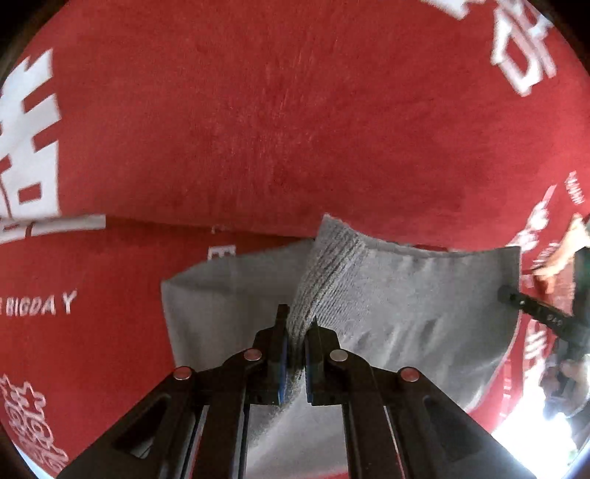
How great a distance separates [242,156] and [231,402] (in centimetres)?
17.1

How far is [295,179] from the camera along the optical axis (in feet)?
0.659

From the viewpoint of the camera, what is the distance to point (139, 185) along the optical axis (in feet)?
0.602

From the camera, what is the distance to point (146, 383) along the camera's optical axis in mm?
173

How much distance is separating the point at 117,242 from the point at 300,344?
268 millimetres

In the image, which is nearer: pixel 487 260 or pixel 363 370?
pixel 363 370

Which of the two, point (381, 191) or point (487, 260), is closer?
point (487, 260)

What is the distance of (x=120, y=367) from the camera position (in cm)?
17.0

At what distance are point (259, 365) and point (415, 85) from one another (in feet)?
0.647

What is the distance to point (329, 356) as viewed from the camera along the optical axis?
0.079 m

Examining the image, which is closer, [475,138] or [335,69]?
[335,69]

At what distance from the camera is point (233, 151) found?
6.61 inches

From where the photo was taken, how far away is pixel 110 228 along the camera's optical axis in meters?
0.231

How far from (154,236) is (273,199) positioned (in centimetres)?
15.7

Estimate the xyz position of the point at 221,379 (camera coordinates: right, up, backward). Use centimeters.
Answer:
(-2.6, -4.5, -6.7)

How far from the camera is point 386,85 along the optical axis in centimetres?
12.2

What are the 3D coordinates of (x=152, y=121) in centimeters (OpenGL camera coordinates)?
(-11.0, 9.8, -12.8)

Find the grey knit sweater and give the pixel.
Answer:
[406, 317]
